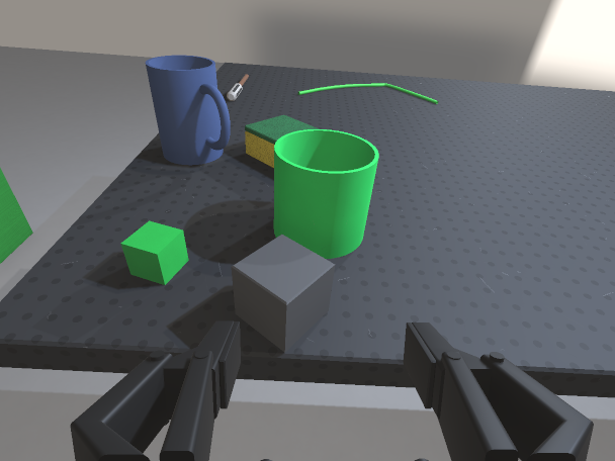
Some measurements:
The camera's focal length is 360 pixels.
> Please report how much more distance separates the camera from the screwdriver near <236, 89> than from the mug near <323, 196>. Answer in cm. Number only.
34.9
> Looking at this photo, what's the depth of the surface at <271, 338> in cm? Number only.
22.3
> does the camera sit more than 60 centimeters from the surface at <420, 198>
Nope
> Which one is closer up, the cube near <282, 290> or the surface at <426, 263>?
cube near <282, 290>
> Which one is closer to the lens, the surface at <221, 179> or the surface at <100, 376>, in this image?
surface at <221, 179>
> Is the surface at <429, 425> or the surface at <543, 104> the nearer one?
surface at <543, 104>
